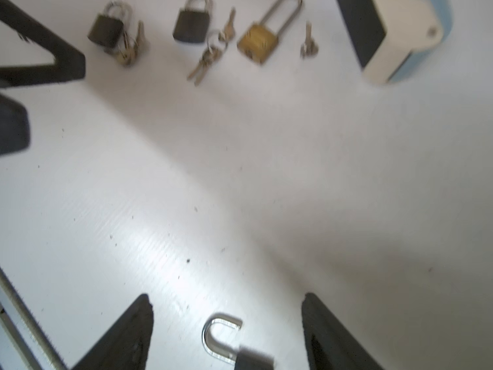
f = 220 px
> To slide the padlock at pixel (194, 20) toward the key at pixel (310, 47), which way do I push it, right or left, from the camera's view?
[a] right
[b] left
[a] right
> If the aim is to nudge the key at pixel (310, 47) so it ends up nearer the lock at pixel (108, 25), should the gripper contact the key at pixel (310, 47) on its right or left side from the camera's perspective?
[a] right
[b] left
[a] right
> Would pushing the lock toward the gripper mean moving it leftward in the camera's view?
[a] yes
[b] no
[b] no
